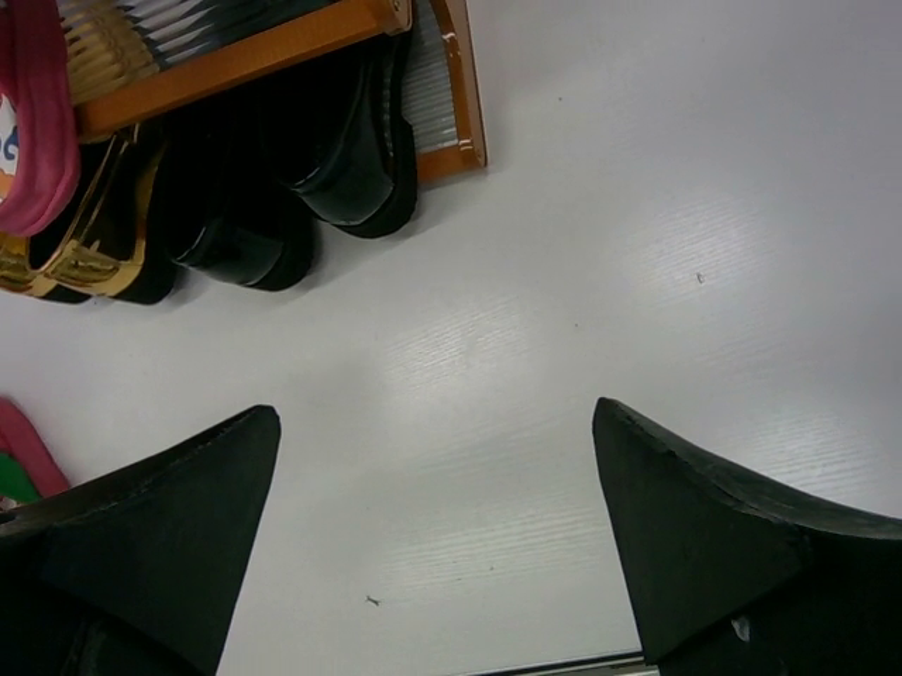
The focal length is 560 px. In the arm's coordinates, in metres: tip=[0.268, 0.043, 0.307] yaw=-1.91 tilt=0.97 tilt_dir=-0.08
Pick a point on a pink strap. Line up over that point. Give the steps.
Pink strap: pixel (33, 41)
Where the gripper would land: (583, 385)
Error right in the image ≈ -0.305 m
Error up in the image ≈ 0.220 m
Image right, in the arm's axes = (cos(yaw), sin(yaw)) = (cos(-1.91), sin(-1.91)) = (-0.333, -0.943)
Image up, in the arm's axes = (-sin(yaw), cos(yaw)) = (0.943, -0.333)
Move = error right × image right + error up × image up = -0.305 × (-0.333, -0.943) + 0.220 × (0.943, -0.333) = (0.309, 0.214) m
Goal = tip + move = (0.268, 0.043) + (0.309, 0.214) = (0.577, 0.257) m
Distance to move = √(0.309² + 0.214²) = 0.376 m
Lined up before moving (within 0.02 m)? 0.376 ≥ 0.02, so no
